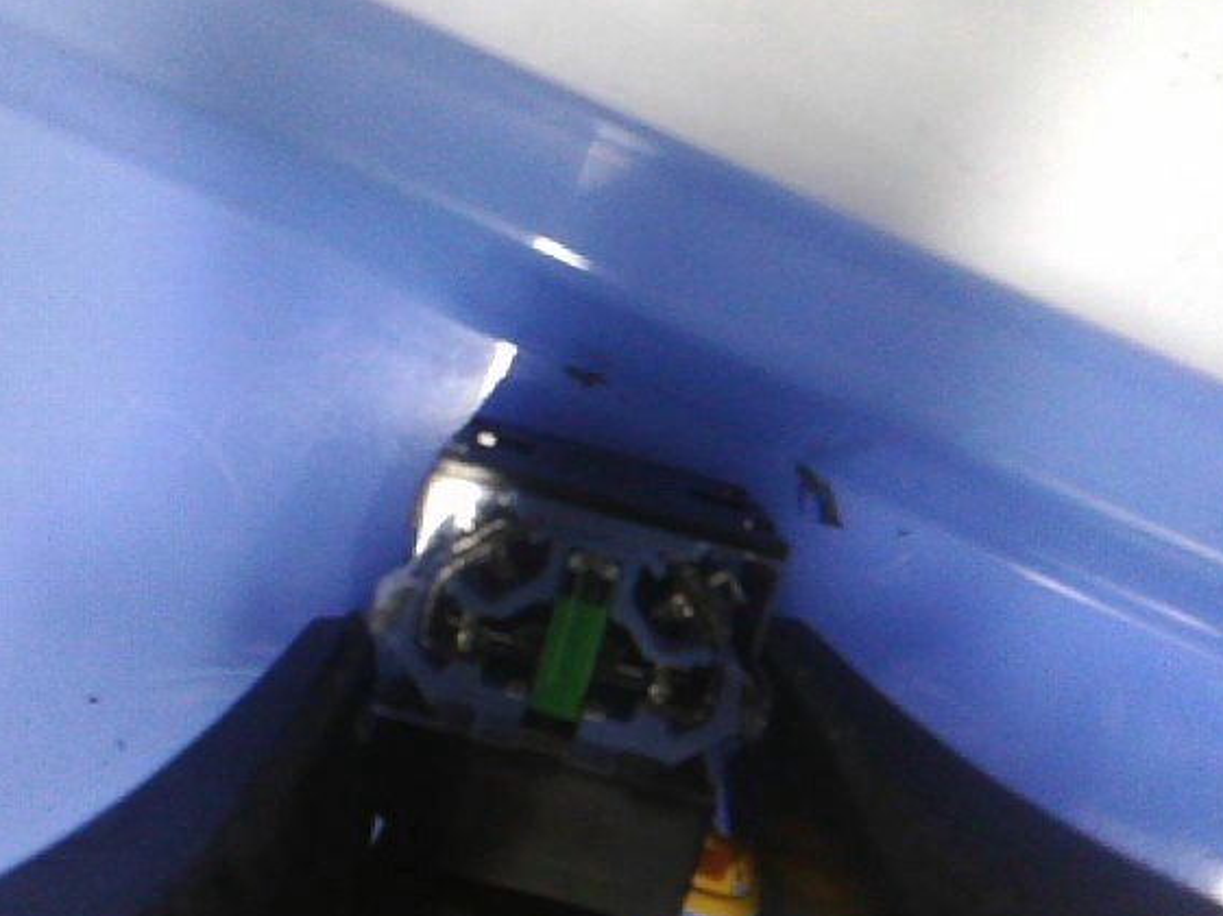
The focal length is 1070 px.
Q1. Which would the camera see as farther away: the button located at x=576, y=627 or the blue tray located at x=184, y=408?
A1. The blue tray

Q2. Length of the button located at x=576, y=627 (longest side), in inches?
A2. Around 0.5 inches

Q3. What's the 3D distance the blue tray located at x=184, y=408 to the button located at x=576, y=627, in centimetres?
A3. Around 6.0 centimetres

